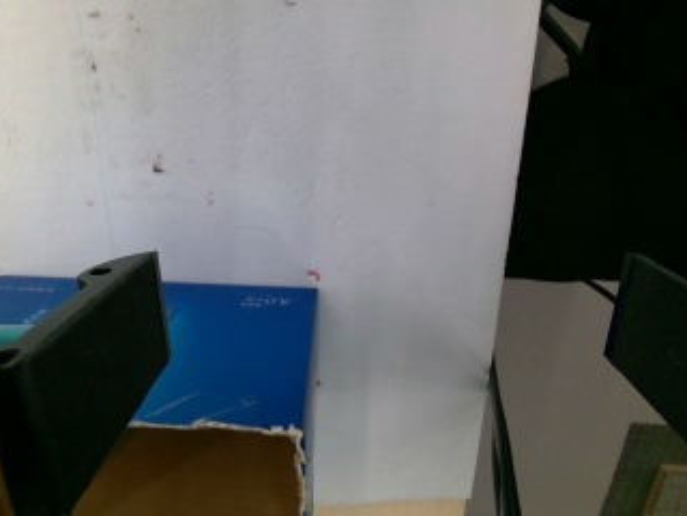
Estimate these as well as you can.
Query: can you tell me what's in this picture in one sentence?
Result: two black gripper fingers are over a scuffed white surface with an open blue cardboard box on it, and there's a floor and something black off to the right.
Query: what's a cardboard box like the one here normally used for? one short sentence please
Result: it's normally used for packing, storing or shipping things.
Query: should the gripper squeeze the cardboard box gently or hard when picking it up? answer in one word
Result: gently
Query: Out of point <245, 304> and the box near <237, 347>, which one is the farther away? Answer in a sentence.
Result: The more distant is point <245, 304>.
